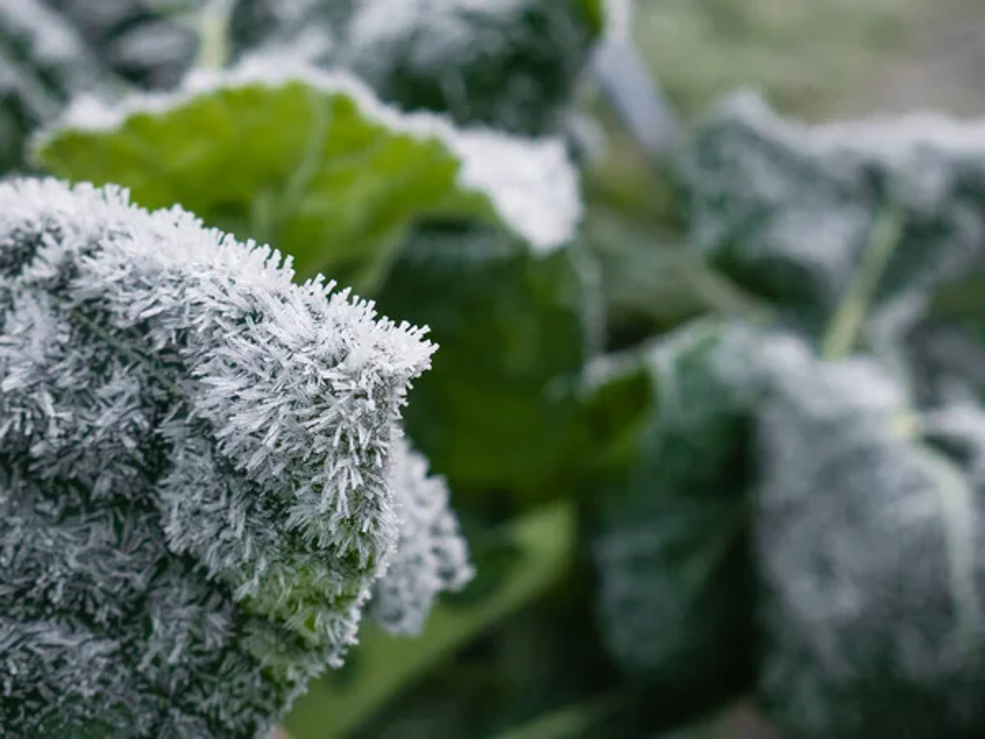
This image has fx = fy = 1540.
The true width of the green plant stem at [864, 284] is 0.007 m.
Measured point to point, the green leaf at [311, 168] and the green plant stem at [864, 284] are 0.182 m apart.
Of the pair the green plant stem at [864, 284] and the green leaf at [311, 168], the one farther out is the green plant stem.
